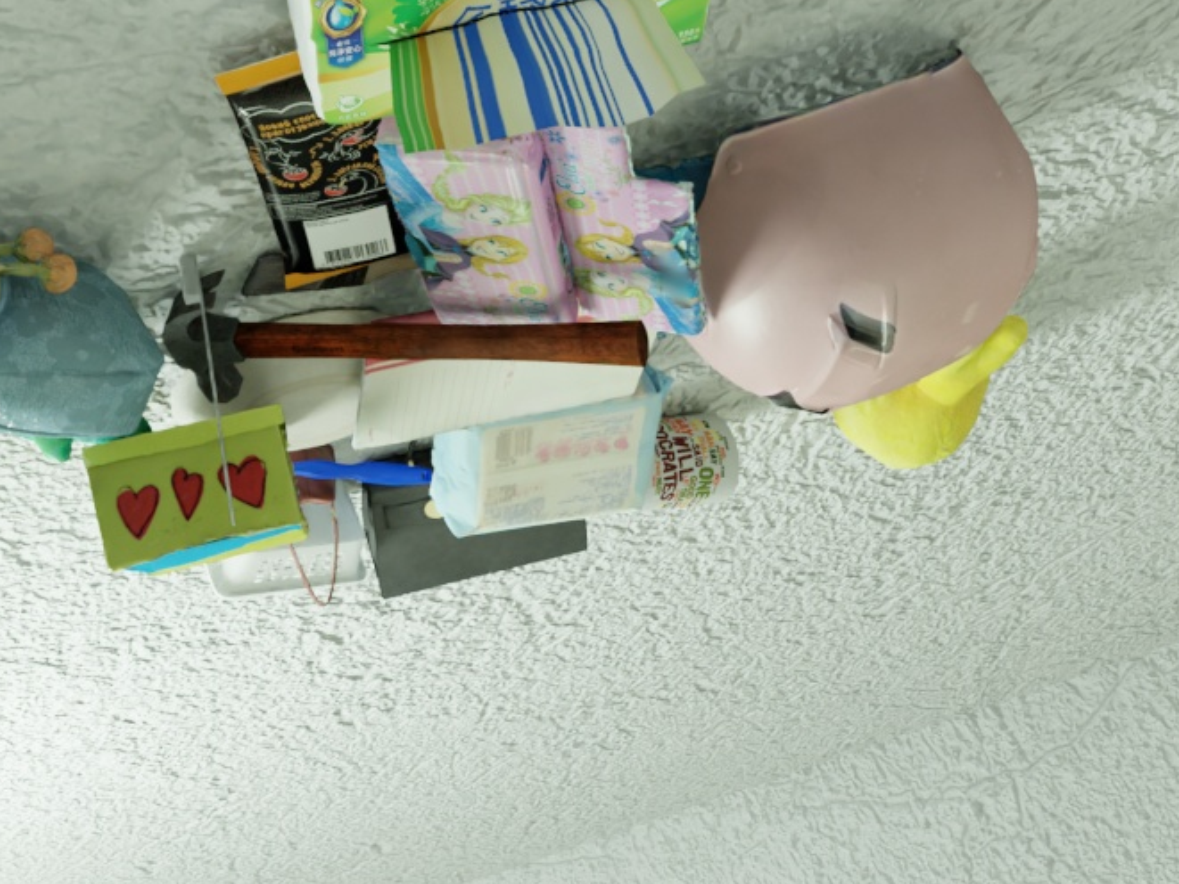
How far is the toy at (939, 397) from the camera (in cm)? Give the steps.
Edge pixels: (837, 427), (1027, 323)
Actual span ≈ 17.3 cm
Span in pixels = √((1027 - 837)² + (427 - 323)²) = 217 px
Focal length ≈ 1640 px
Depth = focal length · actual span / span in pixels = 1640 · 17.3 / 217 = 130.7 cm
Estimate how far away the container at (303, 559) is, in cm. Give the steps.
Edge pixels: (219, 593), (354, 499)
Actual span ≈ 12.8 cm
Span in pixels = √((354 - 219)² + (593 - 499)²) = 165 px
Depth = focal length · actual span / span in pixels = 1640 · 12.8 / 165 = 127.2 cm
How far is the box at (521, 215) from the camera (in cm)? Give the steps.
Edge pixels: (399, 217), (698, 230)
Actual span ≈ 16.4 cm
Span in pixels = √((698 - 399)² + (230 - 217)²) = 299 px
Depth = focal length · actual span / span in pixels = 1640 · 16.4 / 299 = 90.0 cm
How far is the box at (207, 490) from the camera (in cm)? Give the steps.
Edge pixels: (95, 515), (293, 473)
Actual span ≈ 12.7 cm
Span in pixels = √((293 - 95)² + (515 - 473)²) = 202 px
Depth = focal length · actual span / span in pixels = 1640 · 12.7 / 202 = 103.1 cm
